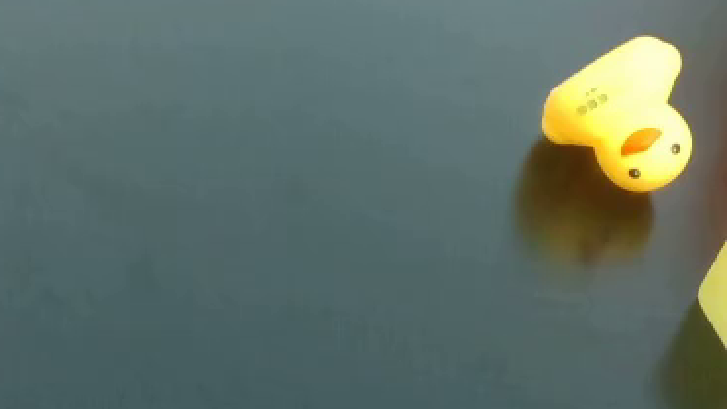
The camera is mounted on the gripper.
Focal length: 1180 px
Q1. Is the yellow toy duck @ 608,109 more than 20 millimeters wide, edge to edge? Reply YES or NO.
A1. YES

